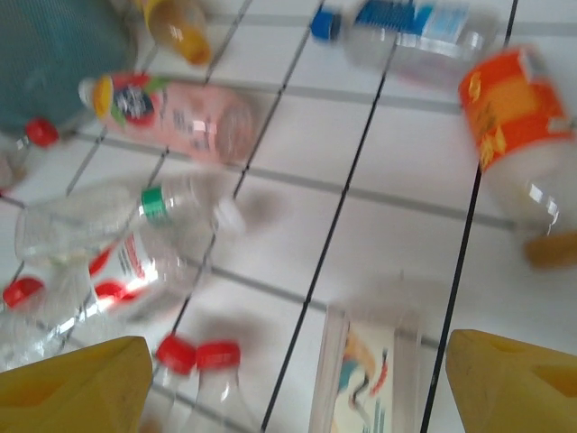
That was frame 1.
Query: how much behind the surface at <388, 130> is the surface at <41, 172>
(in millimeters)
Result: The front-to-back separation from the surface at <388, 130> back to the surface at <41, 172> is 98 millimeters.
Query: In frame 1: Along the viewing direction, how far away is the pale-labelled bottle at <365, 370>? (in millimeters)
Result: The depth of the pale-labelled bottle at <365, 370> is 193 millimeters.
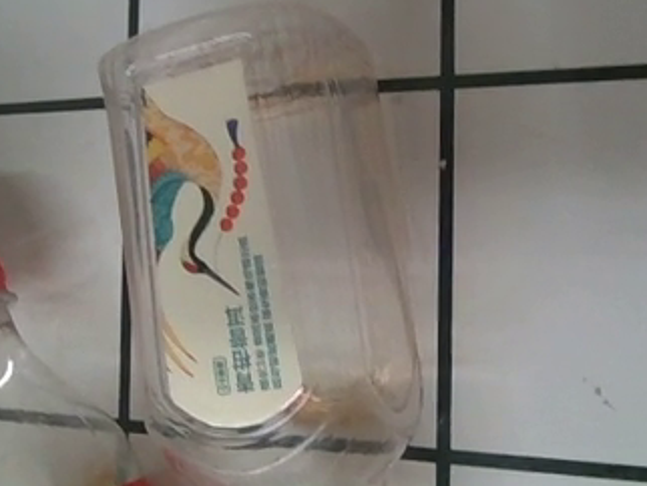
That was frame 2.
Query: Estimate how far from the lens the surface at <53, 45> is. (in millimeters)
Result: The surface at <53, 45> has a depth from the camera of 259 millimeters.
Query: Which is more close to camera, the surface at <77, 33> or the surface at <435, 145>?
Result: Out of the surface at <77, 33> and the surface at <435, 145>, closest to the camera is the surface at <435, 145>.
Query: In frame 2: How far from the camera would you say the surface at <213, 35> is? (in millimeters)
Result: The surface at <213, 35> has a depth from the camera of 172 millimeters.
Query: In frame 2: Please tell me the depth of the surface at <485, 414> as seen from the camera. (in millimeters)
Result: By my estimate, the surface at <485, 414> is 206 millimeters from the camera.
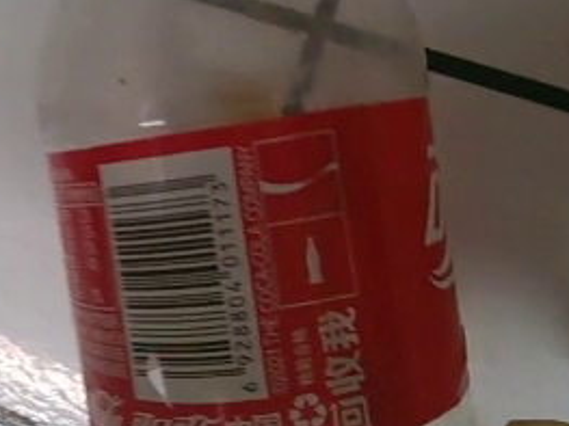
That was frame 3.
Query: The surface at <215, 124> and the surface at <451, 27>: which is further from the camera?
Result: Of the surface at <215, 124> and the surface at <451, 27>, the more distant from the viewpoint is the surface at <451, 27>.
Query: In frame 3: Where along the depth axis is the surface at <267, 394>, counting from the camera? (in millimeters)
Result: The surface at <267, 394> appears at a camera distance of 114 millimeters.
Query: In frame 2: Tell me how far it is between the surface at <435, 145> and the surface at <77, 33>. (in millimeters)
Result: The actual distance between the surface at <435, 145> and the surface at <77, 33> is close to 124 millimeters.
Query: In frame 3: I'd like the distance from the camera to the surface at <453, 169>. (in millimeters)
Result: Measured from the camera, the surface at <453, 169> is 172 millimeters away.
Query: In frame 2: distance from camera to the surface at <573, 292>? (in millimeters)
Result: The distance between the lens and the surface at <573, 292> is 199 millimeters.
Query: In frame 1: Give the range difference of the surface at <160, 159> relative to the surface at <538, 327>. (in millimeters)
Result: The distance from the camera to the surface at <160, 159> exceeds that to the surface at <538, 327> by 146 millimeters.
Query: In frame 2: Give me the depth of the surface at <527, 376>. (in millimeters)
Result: Seen from the camera, the surface at <527, 376> lies at a depth of 203 millimeters.
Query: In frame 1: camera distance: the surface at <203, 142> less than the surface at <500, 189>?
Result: no
